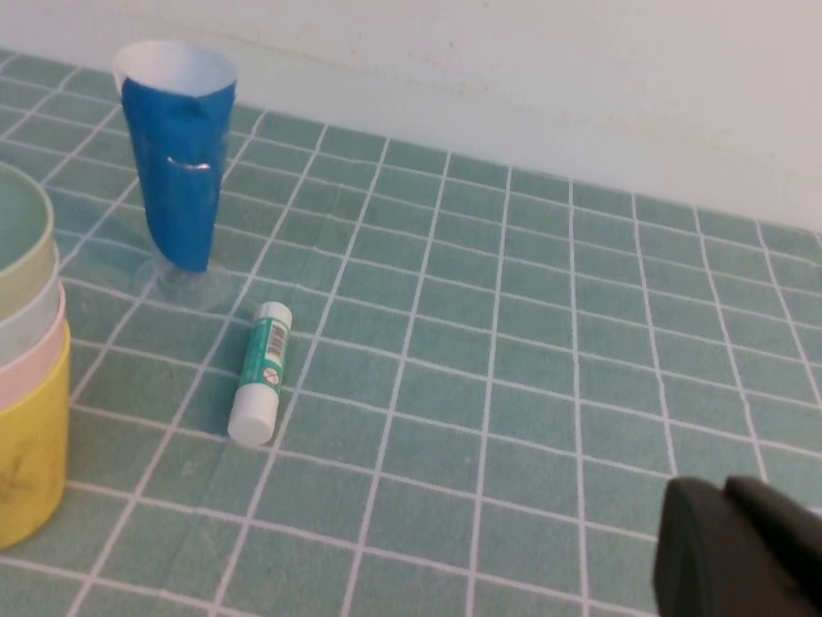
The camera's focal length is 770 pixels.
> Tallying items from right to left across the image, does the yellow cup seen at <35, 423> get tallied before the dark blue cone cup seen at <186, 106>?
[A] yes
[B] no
[B]
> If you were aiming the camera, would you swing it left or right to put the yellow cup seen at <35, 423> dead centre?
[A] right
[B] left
[B]
